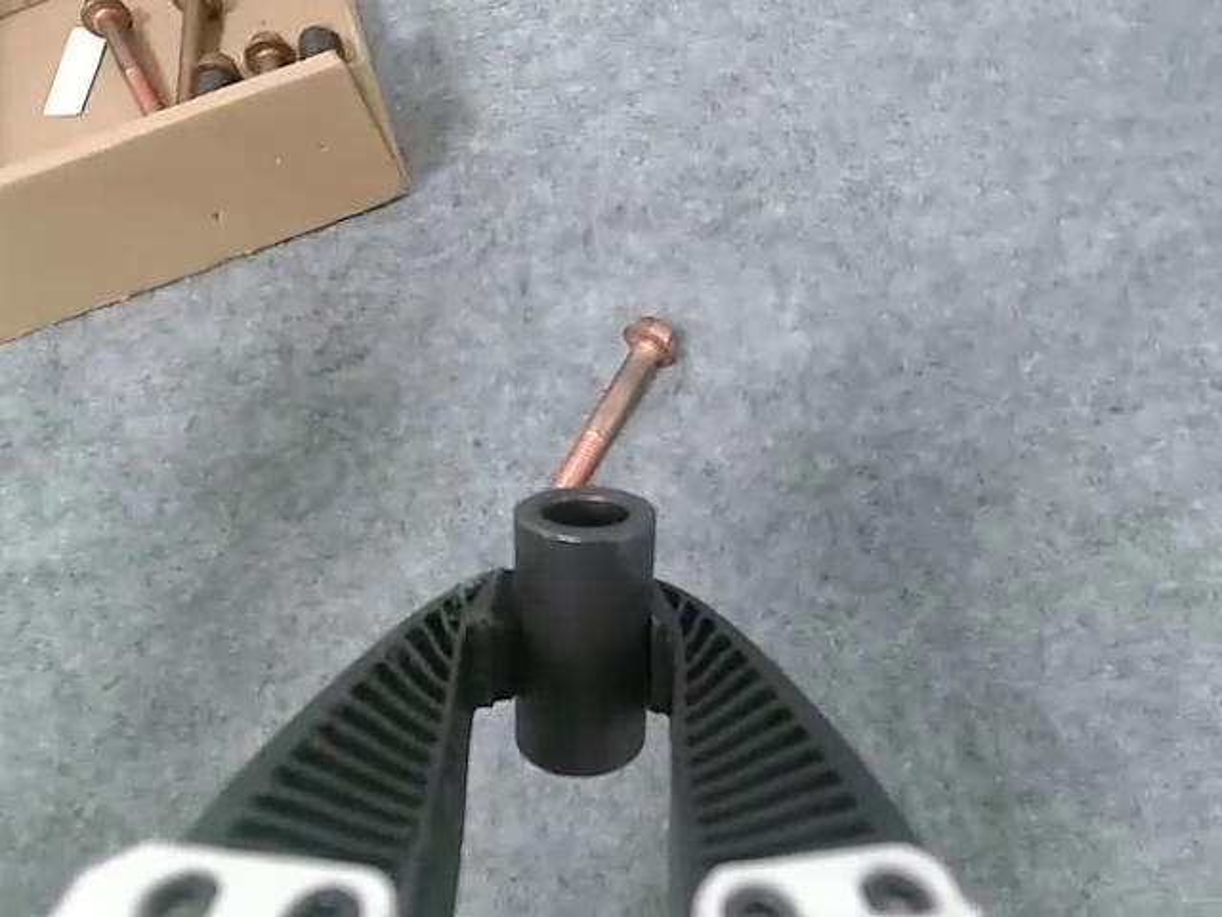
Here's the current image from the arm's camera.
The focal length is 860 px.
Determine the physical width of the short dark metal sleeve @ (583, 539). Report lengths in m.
About 0.018 meters
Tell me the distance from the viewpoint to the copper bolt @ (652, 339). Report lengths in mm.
About 292 millimeters
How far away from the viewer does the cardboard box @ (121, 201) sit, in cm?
About 29.4 centimeters
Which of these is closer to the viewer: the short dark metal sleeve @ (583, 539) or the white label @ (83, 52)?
The short dark metal sleeve
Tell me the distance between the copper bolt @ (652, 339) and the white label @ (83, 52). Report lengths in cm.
About 30.3 centimeters
